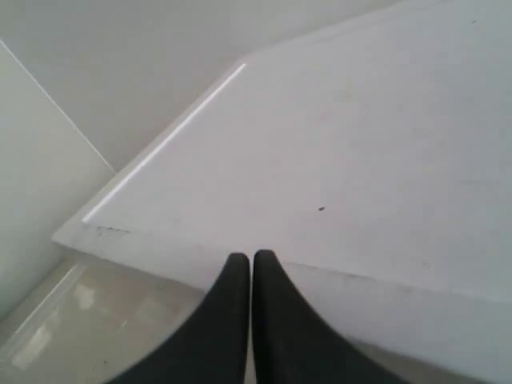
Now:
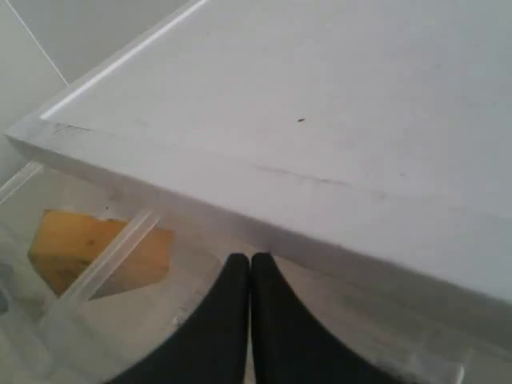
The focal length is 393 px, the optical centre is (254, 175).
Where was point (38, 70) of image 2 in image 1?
[76, 161]
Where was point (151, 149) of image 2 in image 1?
[186, 248]
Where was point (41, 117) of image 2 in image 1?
[83, 220]
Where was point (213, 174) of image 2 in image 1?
hidden
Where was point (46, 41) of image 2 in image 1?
[82, 134]
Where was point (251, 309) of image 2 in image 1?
on the gripper
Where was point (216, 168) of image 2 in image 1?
hidden
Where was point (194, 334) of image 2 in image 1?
on the gripper
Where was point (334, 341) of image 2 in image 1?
on the gripper
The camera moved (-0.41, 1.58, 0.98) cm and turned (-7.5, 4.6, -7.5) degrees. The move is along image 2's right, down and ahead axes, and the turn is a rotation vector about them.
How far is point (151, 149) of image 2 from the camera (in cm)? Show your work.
Match in image 1: (186, 248)
Lens distortion: small
With the camera's turn undone = (186, 248) rotated by (7.5, -4.6, 7.5) degrees = (149, 185)
Parallax in y = 185 − 149 = 36 px
Pixels from centre = 185 − 175 = 10 px
Depth = (focal length × move down − pixels from centre × move ahead) ÷ parallax = (393 × 1.58 − 10 × 0.98) ÷ 36 = (620.94 − 9.8) ÷ 36 = 611.14 ÷ 36 = 17.0 cm
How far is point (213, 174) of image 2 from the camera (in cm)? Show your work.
Match in image 1: hidden, so can't triangulate
Depth ≈ 13.7 cm
